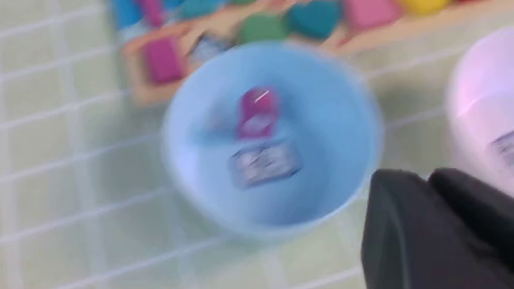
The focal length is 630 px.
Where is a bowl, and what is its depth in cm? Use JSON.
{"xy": [337, 140], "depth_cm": 38.8}
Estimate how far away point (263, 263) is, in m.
0.361
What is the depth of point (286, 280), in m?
0.355
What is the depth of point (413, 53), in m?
0.434
